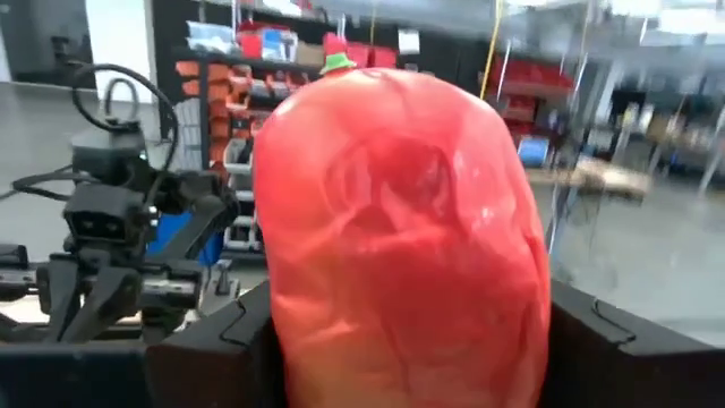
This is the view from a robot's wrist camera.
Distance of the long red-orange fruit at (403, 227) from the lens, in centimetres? 6
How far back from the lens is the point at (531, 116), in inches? 180
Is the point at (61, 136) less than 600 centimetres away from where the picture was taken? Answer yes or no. yes
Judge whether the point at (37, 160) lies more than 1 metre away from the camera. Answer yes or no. yes
